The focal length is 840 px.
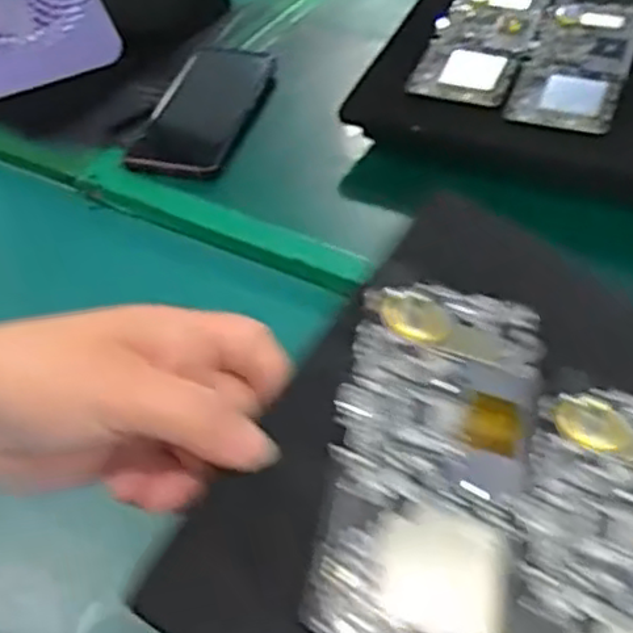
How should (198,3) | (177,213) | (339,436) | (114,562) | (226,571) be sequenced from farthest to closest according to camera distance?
(198,3), (177,213), (114,562), (339,436), (226,571)

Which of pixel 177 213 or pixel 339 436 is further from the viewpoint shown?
pixel 177 213

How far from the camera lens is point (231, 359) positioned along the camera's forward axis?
0.32m

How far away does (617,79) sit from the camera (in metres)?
0.58

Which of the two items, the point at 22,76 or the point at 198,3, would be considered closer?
the point at 22,76

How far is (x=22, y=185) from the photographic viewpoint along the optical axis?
65.4cm

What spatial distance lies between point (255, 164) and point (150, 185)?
8.0cm

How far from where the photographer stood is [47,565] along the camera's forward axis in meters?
0.43

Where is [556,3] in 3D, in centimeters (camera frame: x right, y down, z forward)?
(18.8, -24.6, 65.2)

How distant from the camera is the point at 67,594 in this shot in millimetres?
431

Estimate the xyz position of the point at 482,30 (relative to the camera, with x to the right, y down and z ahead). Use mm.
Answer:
(127, -218, 637)

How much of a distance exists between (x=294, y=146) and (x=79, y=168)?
0.524 feet

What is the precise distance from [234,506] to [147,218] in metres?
0.36

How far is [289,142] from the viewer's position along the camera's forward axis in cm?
65.5

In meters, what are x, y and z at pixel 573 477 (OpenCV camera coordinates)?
(0.100, 0.063, 0.322)

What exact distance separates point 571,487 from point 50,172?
1.545 ft

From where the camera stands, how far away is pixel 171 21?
0.76 meters

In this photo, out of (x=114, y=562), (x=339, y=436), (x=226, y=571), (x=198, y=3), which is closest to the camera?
(x=226, y=571)

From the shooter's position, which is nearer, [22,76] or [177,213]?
[177,213]

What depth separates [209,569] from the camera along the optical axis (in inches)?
11.11

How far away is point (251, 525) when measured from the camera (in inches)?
11.33

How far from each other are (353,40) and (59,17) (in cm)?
25.1

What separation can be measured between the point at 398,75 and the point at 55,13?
0.27m
